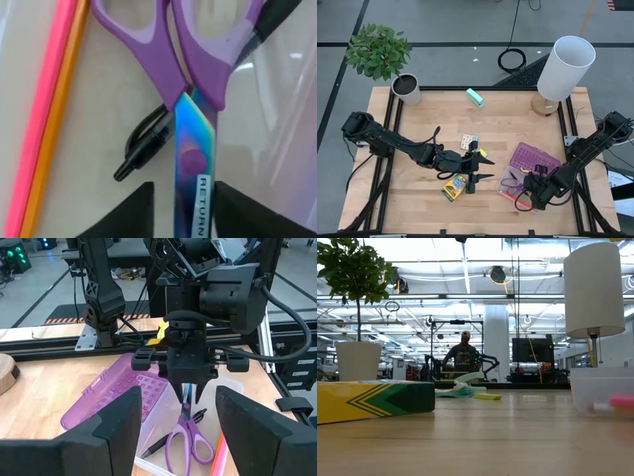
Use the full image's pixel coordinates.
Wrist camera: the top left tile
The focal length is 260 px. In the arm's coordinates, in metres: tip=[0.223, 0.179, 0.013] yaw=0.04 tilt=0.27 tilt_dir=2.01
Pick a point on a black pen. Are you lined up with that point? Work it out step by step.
Black pen: at (149, 145)
Where the gripper would land: (182, 190)
Error right in the image ≈ -0.015 m
Error up in the image ≈ 0.018 m
Image right, in the arm's axes = (cos(yaw), sin(yaw)) = (cos(0.04), sin(0.04)) = (0.999, 0.040)
Image up, in the arm's axes = (-sin(yaw), cos(yaw)) = (-0.040, 0.999)
Move = error right × image right + error up × image up = -0.015 × (0.999, 0.040) + 0.018 × (-0.040, 0.999) = (-0.016, 0.017) m
New position = tip + move = (0.223, 0.179) + (-0.016, 0.017) = (0.207, 0.196) m
Length of the move = √((-0.016)² + 0.017²) = 0.023 m
Lined up (within 0.02 m)? 0.023 ≥ 0.02, so no
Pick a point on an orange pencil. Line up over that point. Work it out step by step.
Orange pencil: at (49, 143)
Where the gripper would land: (182, 190)
Error right in the image ≈ -0.065 m
Error up in the image ≈ 0.018 m
Image right, in the arm's axes = (cos(yaw), sin(yaw)) = (cos(0.04), sin(0.04)) = (0.999, 0.040)
Image up, in the arm's axes = (-sin(yaw), cos(yaw)) = (-0.040, 0.999)
Move = error right × image right + error up × image up = -0.065 × (0.999, 0.040) + 0.018 × (-0.040, 0.999) = (-0.066, 0.015) m
New position = tip + move = (0.223, 0.179) + (-0.066, 0.015) = (0.157, 0.194) m
Length of the move = √((-0.066)² + 0.015²) = 0.068 m
Lined up to begin with (within 0.02 m)? 0.068 ≥ 0.02, so no
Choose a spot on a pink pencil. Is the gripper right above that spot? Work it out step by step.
Pink pencil: at (47, 105)
Where the gripper would land: (182, 190)
Error right in the image ≈ -0.066 m
Error up in the image ≈ 0.037 m
Image right, in the arm's axes = (cos(yaw), sin(yaw)) = (cos(0.04), sin(0.04)) = (0.999, 0.040)
Image up, in the arm's axes = (-sin(yaw), cos(yaw)) = (-0.040, 0.999)
Move = error right × image right + error up × image up = -0.066 × (0.999, 0.040) + 0.037 × (-0.040, 0.999) = (-0.067, 0.034) m
New position = tip + move = (0.223, 0.179) + (-0.067, 0.034) = (0.156, 0.213) m
Length of the move = √((-0.067)² + 0.034²) = 0.075 m
Lined up (within 0.02 m)? 0.075 ≥ 0.02, so no
